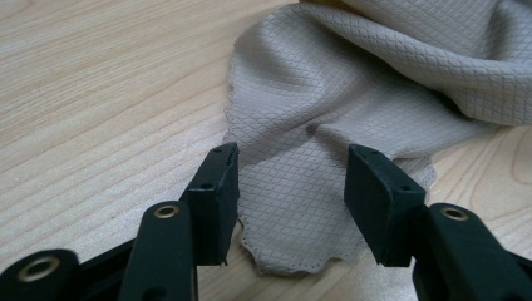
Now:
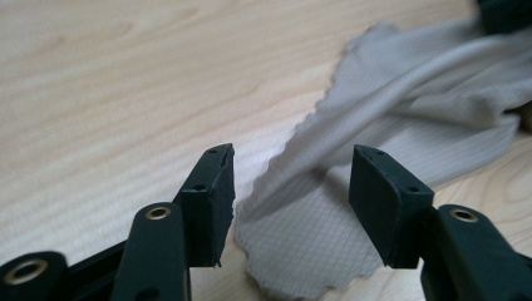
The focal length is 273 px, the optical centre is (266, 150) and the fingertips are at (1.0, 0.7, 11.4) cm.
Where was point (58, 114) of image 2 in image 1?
[31, 85]
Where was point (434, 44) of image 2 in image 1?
out of view
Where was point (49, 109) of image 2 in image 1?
[21, 80]
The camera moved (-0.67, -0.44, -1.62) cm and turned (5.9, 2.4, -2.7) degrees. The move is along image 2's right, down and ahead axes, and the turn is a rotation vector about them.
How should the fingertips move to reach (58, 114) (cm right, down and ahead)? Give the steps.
Match in image 1: (31, 85)
Lens distortion: small
With the camera's turn undone = (31, 85) rotated by (-5.9, -2.4, 2.7) degrees = (19, 101)
Parallax in x = 19 - 58 = -39 px
Pixels from centre = 19 - 266 = -247 px
Depth = (focal length · move right - pixels from centre · move ahead) / parallax = (273 · (-0.67) - (-247) · (-1.62)) / (-39) = (-182.91 - 400.14) / (-39) = -583.05 / (-39) = 14.9 cm
Right of the camera ≈ -11.5 cm
Down from the camera ≈ -2.0 cm
Offset = (right, down, depth) - fingertips = (-11.5, -2.0, 14.9) - (1.0, 0.7, 11.4) = (-12.5, -2.7, 3.5) cm
Between the fingers? no
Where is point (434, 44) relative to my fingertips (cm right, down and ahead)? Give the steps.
Match in image 1: out of view, so can't triangulate
Depth ≈ 20.6 cm
Right of the camera ≈ 12.8 cm
Down from the camera ≈ -8.1 cm
Offset = (right, down, depth) - fingertips = (12.8, -8.1, 20.6) - (1.0, 0.7, 11.4) = (11.8, -8.8, 9.2) cm
Between the fingers? no
